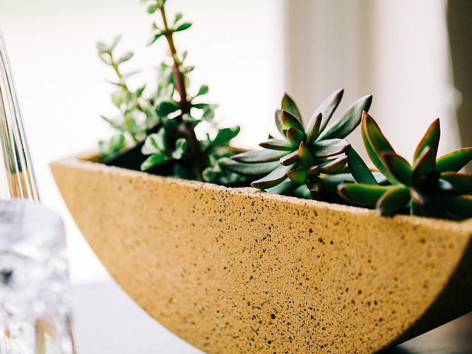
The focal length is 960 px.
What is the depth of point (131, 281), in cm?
52.3
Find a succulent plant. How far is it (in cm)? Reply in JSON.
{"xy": [166, 111], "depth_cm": 55.1}
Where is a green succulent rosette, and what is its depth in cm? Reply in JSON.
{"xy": [416, 178], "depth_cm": 43.0}
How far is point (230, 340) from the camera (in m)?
0.494
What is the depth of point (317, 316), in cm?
46.0
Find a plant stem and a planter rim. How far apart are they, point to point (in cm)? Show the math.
Plant stem: at (183, 102), depth ≈ 55.8 cm
Planter rim: at (298, 201), depth ≈ 44.6 cm
Gap across the image ≈ 8.7 cm
Depth gap = 55.8 − 44.6 = 11.2 cm
Straight-line distance = √(gap across the image² + depth gap²) = √(8.7² + 11.2²) = 14.2 cm
